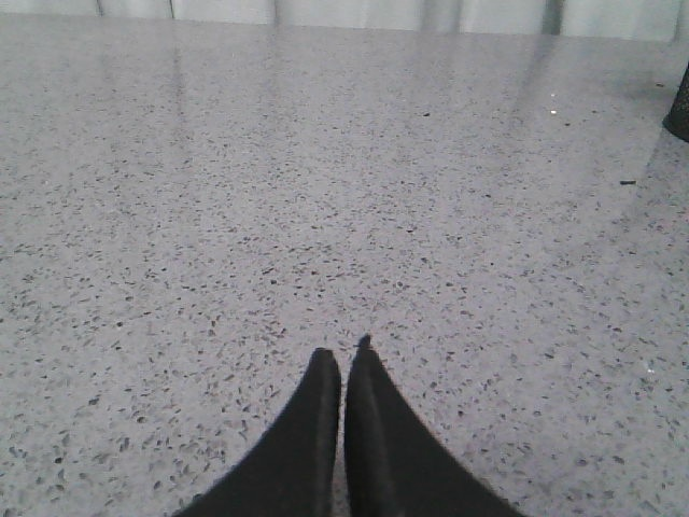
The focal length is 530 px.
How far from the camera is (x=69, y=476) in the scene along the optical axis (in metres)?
0.143

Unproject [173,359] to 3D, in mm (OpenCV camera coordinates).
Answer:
(-57, 41, 179)

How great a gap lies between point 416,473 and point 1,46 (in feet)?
1.707

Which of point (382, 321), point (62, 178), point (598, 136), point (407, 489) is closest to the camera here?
point (407, 489)

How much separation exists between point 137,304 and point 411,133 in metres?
0.216

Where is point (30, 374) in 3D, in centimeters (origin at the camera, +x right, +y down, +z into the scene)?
(-10.0, 4.4, 17.0)

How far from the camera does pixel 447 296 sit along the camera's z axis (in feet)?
0.702

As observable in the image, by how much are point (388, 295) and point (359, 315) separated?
17 mm

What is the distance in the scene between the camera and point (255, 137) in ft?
1.086

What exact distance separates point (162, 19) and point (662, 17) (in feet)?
1.785

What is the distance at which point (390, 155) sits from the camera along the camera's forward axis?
0.320 meters

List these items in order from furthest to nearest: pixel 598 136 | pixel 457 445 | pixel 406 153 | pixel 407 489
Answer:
pixel 598 136 > pixel 406 153 > pixel 457 445 > pixel 407 489

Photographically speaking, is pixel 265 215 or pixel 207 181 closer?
pixel 265 215

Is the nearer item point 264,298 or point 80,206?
point 264,298

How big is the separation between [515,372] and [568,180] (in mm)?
162

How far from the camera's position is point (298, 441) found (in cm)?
7.7

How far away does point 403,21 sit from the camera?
1.898 ft

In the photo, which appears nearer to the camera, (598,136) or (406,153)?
(406,153)

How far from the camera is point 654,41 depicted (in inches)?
23.77

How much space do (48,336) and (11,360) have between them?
0.044 feet

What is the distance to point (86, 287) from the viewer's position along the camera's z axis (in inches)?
8.12

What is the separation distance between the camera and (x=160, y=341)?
0.606 ft

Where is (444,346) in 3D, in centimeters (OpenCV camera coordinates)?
(3.6, 3.9, 19.1)
